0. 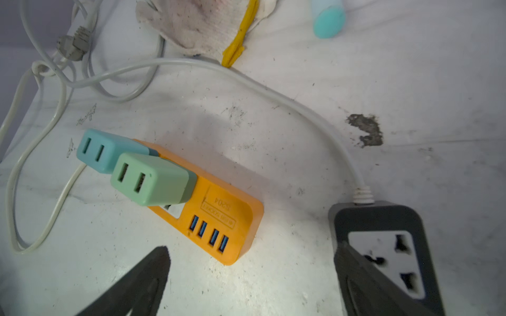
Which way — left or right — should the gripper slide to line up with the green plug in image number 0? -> Left
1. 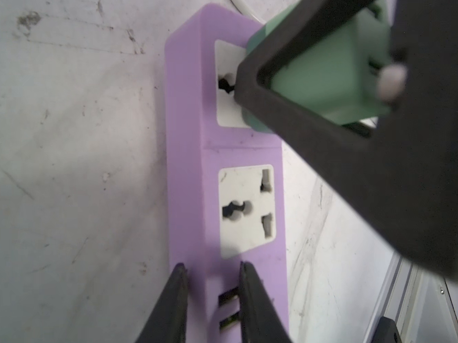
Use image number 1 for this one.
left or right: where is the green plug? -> Right
